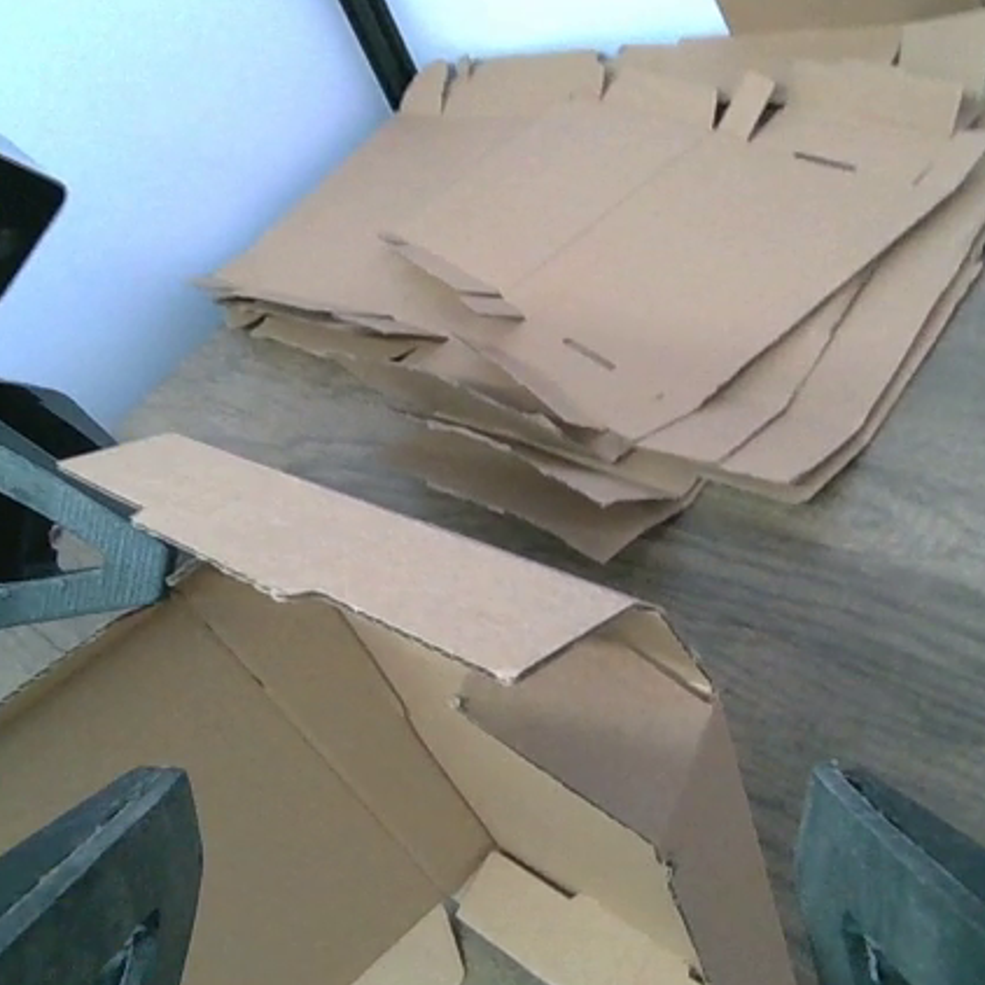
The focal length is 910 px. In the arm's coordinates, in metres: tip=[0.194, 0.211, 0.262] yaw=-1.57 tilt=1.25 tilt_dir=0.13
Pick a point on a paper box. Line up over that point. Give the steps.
Paper box: pixel (411, 720)
Going straight down, the gripper lands: below the image
Offset right in the image ~ -0.092 m
Offset up in the image ~ 0.118 m
Image right, in the arm's axes = (cos(yaw), sin(yaw)) = (cos(-1.57), sin(-1.57)) = (0.001, -1.000)
Image up, in the arm's axes = (-sin(yaw), cos(yaw)) = (1.000, 0.001)
Move = offset right * image right + offset up * image up = -0.092 * (0.001, -1.000) + 0.118 * (1.000, 0.001) = (0.118, 0.092) m
Goal = tip + move = (0.194, 0.211) + (0.118, 0.092) = (0.312, 0.303) m
Length of the move = sqrt(0.118**2 + 0.092**2) = 0.150 m
Lined up to begin with (within 0.02 m)? 0.150 >= 0.02, so no
